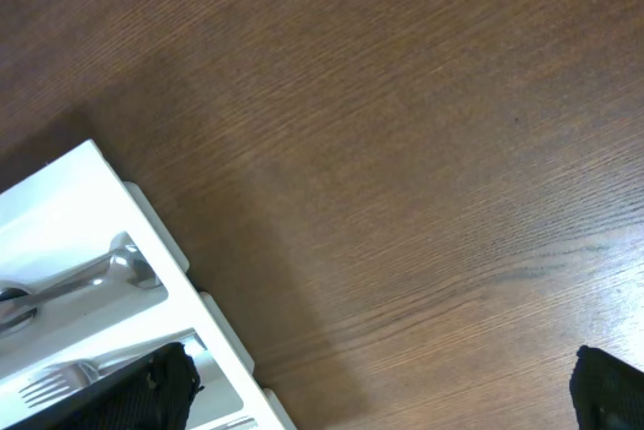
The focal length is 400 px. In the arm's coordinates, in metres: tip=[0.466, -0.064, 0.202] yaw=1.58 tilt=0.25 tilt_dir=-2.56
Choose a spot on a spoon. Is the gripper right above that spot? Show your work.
Spoon: pixel (121, 265)
Where the gripper would land: (421, 204)
Error right in the picture ≈ -0.260 m
Error up in the picture ≈ -0.061 m
Picture right, in the arm's axes = (cos(yaw), sin(yaw)) = (cos(1.58), sin(1.58)) = (-0.009, 1.000)
Picture up, in the arm's axes = (-sin(yaw), cos(yaw)) = (-1.000, -0.009)
Move = error right × picture right + error up × picture up = -0.260 × (-0.009, 1.000) + (-0.061) × (-1.000, -0.009) = (0.063, -0.259) m
Goal = tip + move = (0.466, -0.064) + (0.063, -0.259) = (0.529, -0.323) m
Distance to move = √(0.063² + (-0.259)²) = 0.267 m
Lined up (within 0.02 m)? 0.267 ≥ 0.02, so no
